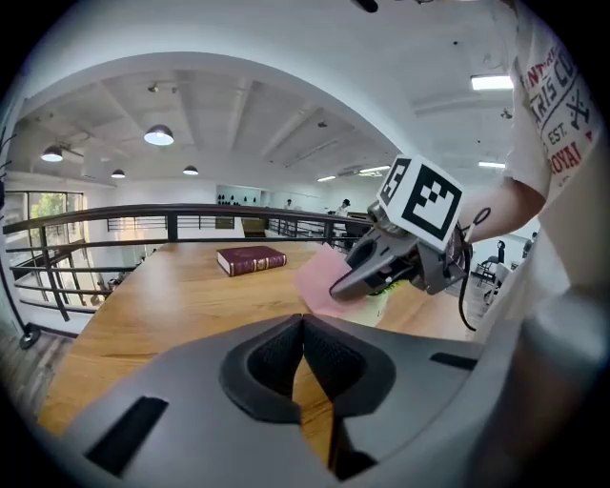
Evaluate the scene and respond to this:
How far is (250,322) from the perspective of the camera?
24.0 centimetres

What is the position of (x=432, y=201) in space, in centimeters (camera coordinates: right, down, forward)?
(10.7, -3.5, 9.2)

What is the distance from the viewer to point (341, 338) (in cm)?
6.7

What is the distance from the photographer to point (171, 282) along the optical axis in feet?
0.992

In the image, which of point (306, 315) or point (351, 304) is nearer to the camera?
point (306, 315)

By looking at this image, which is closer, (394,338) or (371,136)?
(394,338)

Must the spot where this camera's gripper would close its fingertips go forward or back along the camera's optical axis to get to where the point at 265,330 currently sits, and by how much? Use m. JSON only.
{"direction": "back", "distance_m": 0.032}

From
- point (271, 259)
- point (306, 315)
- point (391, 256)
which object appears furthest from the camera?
point (271, 259)

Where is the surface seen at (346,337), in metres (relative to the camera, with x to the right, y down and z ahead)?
(0.024, 0.051, 0.067)

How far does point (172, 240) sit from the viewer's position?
2.355 feet

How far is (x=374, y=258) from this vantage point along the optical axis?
0.149 m

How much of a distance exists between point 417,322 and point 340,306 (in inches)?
10.18

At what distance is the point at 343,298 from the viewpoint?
0.572ft

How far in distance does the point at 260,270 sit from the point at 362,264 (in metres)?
0.378

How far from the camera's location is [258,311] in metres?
0.277

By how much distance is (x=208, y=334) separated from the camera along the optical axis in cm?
19.2

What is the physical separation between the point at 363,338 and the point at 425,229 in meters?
0.098

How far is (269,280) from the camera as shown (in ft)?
1.360

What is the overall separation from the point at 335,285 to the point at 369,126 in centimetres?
199.5

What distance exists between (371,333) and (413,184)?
0.374 ft

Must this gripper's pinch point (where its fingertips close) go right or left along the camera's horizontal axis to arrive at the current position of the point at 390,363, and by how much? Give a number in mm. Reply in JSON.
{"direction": "right", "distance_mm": 27}

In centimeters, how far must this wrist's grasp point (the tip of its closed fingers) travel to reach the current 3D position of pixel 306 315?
0.8

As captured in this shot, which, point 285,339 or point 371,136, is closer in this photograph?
point 285,339

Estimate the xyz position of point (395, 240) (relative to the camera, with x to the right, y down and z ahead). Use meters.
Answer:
(0.095, -0.003, 0.131)

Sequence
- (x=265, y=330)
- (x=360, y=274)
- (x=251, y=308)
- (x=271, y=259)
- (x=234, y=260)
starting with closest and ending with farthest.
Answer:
(x=265, y=330), (x=360, y=274), (x=251, y=308), (x=234, y=260), (x=271, y=259)

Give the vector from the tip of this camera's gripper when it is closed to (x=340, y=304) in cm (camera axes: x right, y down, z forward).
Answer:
(4.6, 3.2, 7.8)

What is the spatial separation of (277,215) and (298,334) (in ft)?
3.311
